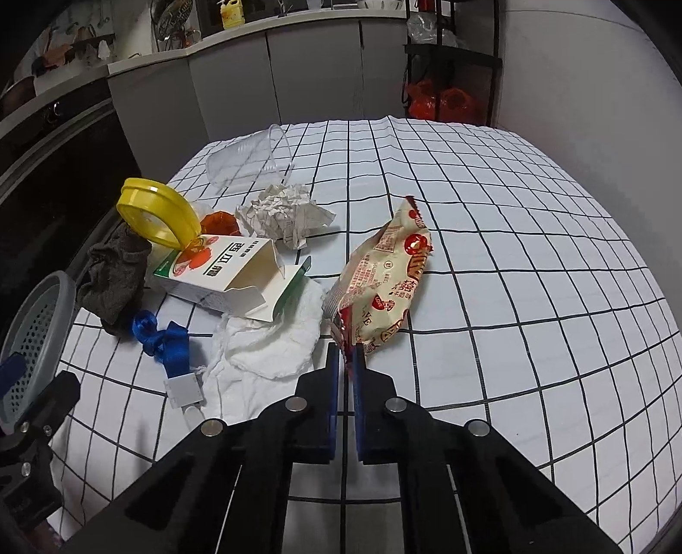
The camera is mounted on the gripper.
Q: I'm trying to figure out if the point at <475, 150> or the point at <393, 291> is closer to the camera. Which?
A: That's the point at <393, 291>.
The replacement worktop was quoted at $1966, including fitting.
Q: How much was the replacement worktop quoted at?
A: The replacement worktop was quoted at $1966.
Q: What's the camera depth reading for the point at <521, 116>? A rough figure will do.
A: The depth is 48cm.
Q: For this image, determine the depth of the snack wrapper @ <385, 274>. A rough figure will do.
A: Close to 15cm.
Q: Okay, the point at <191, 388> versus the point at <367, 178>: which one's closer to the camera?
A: The nearer one is the point at <191, 388>.
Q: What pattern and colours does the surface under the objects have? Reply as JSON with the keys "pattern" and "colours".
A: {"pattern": "grid", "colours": ["white", "black"]}
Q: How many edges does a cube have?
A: A cube has 12 edges.
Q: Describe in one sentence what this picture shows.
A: A black two-fingered gripper reaches over a table scattered with odds and ends, including a wrapper, an open carton, crumpled paper and a yellow ring, with counters in the background.
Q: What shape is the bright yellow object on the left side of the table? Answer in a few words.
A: A round ring
